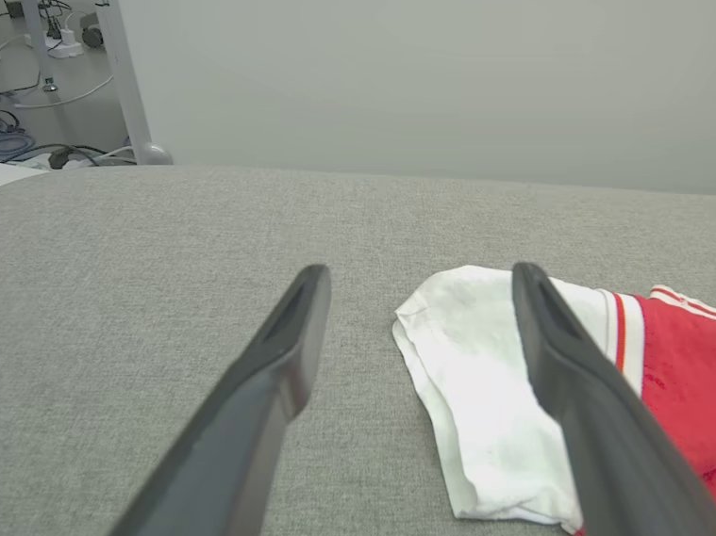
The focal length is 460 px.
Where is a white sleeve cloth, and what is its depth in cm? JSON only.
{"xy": [503, 458], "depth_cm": 19.6}
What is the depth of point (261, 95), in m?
0.595
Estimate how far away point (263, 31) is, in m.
0.545
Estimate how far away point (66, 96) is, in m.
1.300
